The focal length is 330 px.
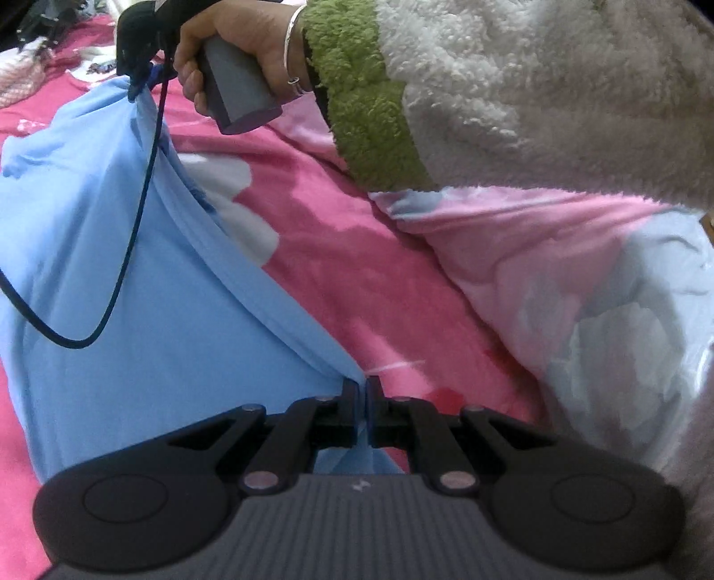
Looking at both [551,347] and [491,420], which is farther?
[551,347]

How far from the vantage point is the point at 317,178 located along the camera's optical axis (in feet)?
1.150

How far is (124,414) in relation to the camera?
6.56 inches

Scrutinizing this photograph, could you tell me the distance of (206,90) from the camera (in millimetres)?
174

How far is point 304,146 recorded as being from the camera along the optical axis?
36.3 centimetres

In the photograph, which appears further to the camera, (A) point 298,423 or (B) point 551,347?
(B) point 551,347

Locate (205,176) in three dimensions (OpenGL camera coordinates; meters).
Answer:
(-0.160, 0.134, -0.303)

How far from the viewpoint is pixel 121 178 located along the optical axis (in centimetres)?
25.0

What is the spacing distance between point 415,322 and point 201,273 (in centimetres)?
18.1

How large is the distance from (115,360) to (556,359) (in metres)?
0.344

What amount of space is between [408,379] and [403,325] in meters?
0.048

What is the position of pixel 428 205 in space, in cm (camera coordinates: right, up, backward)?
(6.7, 9.7, -31.1)

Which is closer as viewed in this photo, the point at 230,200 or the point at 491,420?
the point at 491,420

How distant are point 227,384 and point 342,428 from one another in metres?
0.134

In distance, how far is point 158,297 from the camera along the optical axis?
21.4cm

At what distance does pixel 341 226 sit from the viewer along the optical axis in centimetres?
32.1

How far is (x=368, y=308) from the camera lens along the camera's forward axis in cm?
27.9

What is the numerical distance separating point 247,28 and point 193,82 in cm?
5.4

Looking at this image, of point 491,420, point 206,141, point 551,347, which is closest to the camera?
point 491,420

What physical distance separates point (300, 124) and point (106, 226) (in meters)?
0.260

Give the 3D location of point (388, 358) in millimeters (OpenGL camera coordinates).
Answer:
(23, -42, -259)

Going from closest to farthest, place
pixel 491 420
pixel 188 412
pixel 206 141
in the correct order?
pixel 491 420 → pixel 188 412 → pixel 206 141

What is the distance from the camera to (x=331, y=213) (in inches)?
12.93
